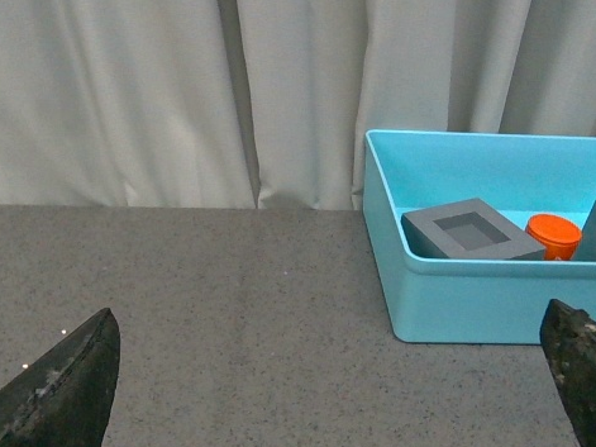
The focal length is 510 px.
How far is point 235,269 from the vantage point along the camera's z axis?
1.750ft

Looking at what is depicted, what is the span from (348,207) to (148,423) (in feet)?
1.207

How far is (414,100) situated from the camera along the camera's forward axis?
0.565m

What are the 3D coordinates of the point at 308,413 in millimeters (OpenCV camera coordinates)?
(8, 147, 389)

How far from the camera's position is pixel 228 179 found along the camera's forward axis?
60.4cm

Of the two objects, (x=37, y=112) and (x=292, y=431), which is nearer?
(x=292, y=431)

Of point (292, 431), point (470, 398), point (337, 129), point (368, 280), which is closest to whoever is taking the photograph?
point (292, 431)

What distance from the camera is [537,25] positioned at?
553mm

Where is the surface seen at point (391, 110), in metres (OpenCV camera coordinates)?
(0.104, -0.126, 0.570)

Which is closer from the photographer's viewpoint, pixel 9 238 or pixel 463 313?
pixel 463 313

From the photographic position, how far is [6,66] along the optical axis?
512mm

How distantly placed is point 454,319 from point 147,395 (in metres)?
0.261

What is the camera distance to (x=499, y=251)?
0.438 m

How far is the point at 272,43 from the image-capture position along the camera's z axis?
1.626 feet

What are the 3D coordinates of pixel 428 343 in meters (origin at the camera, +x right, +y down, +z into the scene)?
(0.116, 0.107, 0.455)

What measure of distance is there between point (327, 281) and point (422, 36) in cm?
26.8

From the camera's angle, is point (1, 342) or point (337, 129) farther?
point (337, 129)

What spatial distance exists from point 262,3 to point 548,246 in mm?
357

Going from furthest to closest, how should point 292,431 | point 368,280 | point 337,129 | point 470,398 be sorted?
point 337,129 → point 368,280 → point 470,398 → point 292,431

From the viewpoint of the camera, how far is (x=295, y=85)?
53.0 cm

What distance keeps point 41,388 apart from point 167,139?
0.538 m

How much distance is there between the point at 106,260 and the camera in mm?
535

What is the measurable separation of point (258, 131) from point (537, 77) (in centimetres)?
32.6
